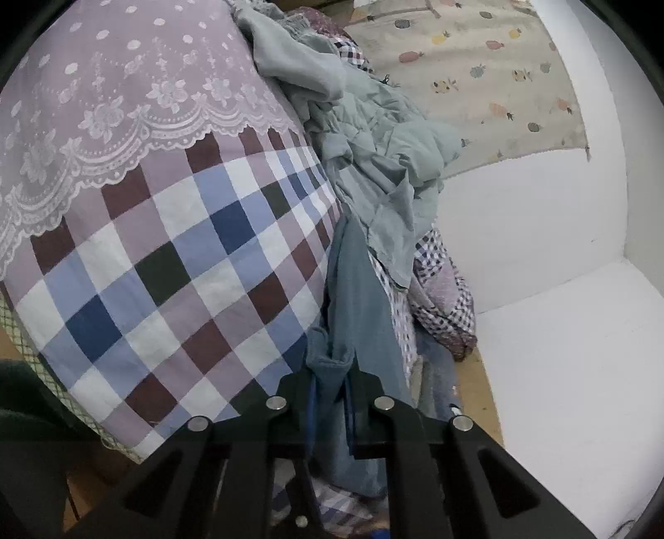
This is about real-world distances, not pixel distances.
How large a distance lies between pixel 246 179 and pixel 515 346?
6.007 feet

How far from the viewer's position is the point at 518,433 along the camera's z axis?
89.5 centimetres

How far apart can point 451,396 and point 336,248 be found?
1.12 meters

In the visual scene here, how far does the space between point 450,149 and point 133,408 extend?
0.93 m

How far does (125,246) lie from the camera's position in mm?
91

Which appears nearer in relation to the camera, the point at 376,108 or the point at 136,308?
the point at 136,308

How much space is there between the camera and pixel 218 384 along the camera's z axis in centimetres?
13.2

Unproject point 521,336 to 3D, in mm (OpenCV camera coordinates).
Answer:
(1343, 336, 1358)

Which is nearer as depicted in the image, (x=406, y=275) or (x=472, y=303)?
(x=406, y=275)

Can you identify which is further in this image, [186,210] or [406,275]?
[406,275]

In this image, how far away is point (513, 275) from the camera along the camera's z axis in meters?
1.51

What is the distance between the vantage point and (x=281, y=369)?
0.16 m

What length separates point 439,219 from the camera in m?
1.42

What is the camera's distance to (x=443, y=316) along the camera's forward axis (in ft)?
3.92

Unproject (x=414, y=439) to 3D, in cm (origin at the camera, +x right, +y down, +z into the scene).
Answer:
(2.6, 4.4, 6.2)

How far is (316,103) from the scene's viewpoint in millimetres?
297

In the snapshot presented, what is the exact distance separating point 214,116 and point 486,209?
1648 mm

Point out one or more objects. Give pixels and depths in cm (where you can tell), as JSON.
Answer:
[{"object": "checked pillow", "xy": [443, 302], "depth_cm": 115.5}, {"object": "teal-blue garment", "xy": [356, 299]}, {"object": "checked bedspread", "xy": [174, 265], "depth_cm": 11.1}]
